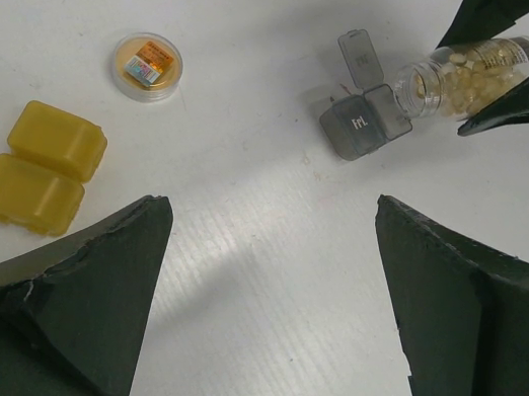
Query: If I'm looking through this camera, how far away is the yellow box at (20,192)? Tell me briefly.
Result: The yellow box at (20,192) sits about 6.9 inches away.
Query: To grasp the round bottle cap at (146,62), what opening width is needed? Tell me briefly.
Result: It's about 1.5 inches across.
